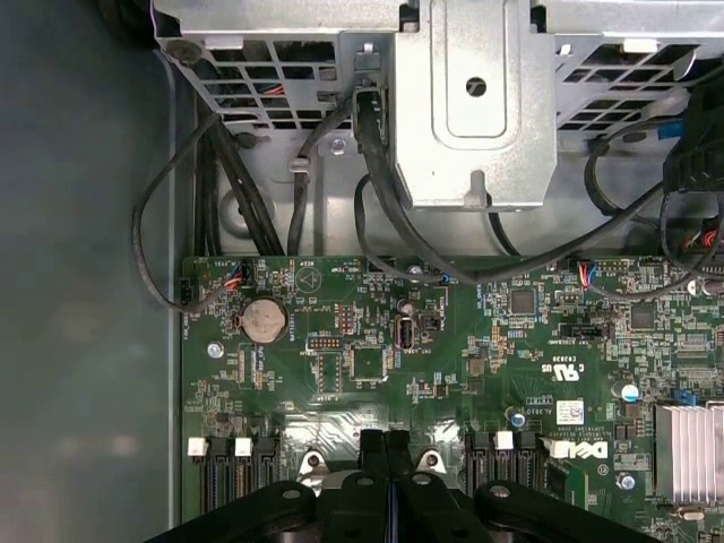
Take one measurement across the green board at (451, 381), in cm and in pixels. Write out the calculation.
Physical size ≈ 22.7 cm
Edge pixels: (182, 349), (653, 406)
Apparent size = sqrt((653 - 182)^2 + (406 - 349)^2) = 474 px
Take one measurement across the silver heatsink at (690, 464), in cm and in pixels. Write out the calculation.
Physical size ≈ 4.4 cm
Edge pixels: (690, 406), (690, 502)
Apparent size = 502 - 406 = 96 px
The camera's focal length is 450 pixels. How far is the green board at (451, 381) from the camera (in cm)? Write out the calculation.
Distance from the camera = focal length * physical size / apparent size = 450 * 22.7 / 474 = 21.6 cm
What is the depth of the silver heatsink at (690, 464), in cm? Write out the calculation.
Distance from the camera = focal length * physical size / apparent size = 450 * 4.4 / 96 = 20.6 cm
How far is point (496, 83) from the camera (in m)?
0.13
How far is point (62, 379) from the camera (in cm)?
12.9
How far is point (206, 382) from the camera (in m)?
0.21
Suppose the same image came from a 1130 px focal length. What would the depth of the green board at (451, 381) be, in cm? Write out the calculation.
Distance from the camera = focal length * physical size / apparent size = 1130 * 22.7 / 474 = 54.1 cm
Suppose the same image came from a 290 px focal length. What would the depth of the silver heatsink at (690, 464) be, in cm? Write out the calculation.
Distance from the camera = focal length * physical size / apparent size = 290 * 4.4 / 96 = 13.3 cm
